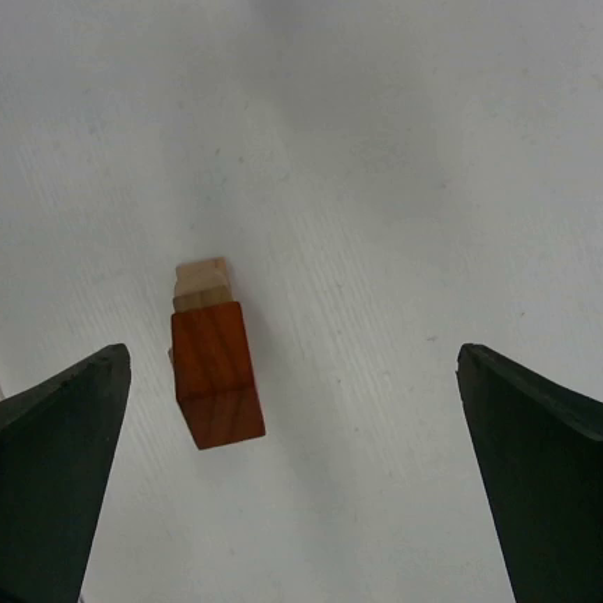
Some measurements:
What is the length of the dark reddish-brown block at its widest or tallest, whichever is longer? No need to be exact. Write numbers in words.
=> Fifty-three millimetres
Width of the dark reddish-brown block greater than 50 millimetres?
=> No
